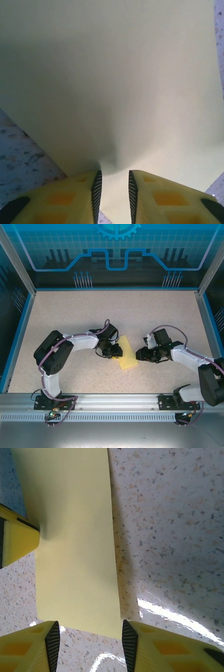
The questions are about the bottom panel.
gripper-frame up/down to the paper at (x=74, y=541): up 2.2 centimetres
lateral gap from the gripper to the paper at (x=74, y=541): left 1.3 centimetres
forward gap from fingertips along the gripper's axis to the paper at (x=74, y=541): 7.1 centimetres
